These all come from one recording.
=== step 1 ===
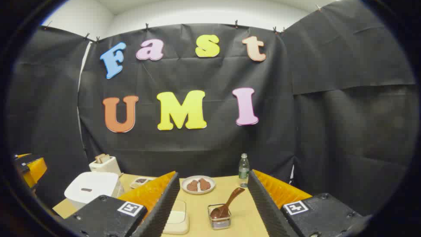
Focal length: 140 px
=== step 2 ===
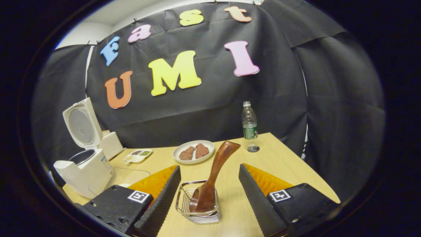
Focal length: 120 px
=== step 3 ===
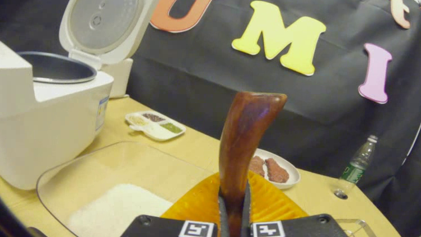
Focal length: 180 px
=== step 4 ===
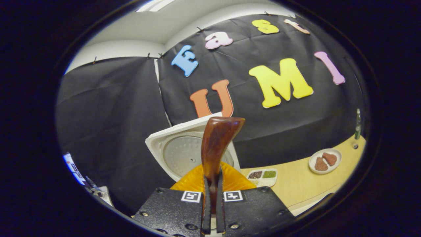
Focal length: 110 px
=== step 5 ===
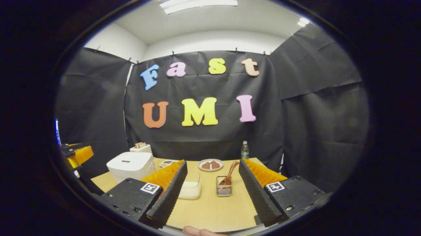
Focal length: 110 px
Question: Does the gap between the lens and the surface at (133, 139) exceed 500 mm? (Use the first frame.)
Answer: yes

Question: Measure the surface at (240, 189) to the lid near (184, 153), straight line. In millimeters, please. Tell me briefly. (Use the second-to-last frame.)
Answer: Around 194 mm.

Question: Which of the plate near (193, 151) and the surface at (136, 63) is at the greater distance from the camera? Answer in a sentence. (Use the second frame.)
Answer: The surface at (136, 63) is farther.

